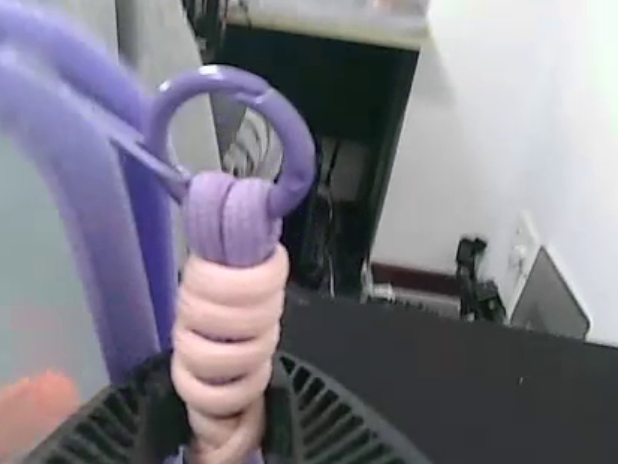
### Compute the depth of the surface at 234,367 in camera coordinates. No need to be exact. Tell me briefly.
Looking through the camera, the surface at 234,367 is about 0.11 metres away.

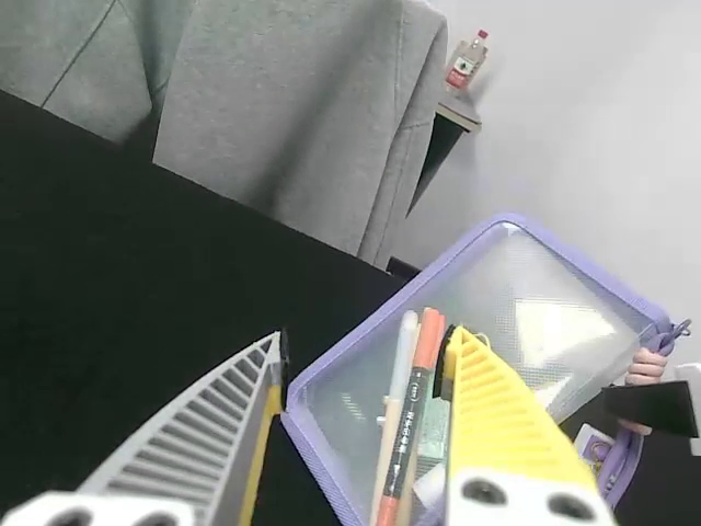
### Compute the depth of the surface at 230,86 in camera coordinates. No need to be exact. Tell me briefly.
Looking through the camera, the surface at 230,86 is about 0.48 metres away.

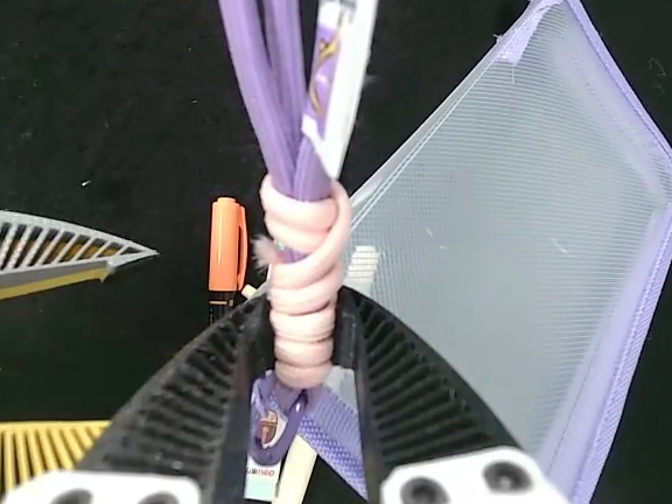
### Compute the depth of the pink coil at 303,280 in camera coordinates. No need to be exact. Tell me briefly.
Looking through the camera, the pink coil at 303,280 is about 0.12 metres away.

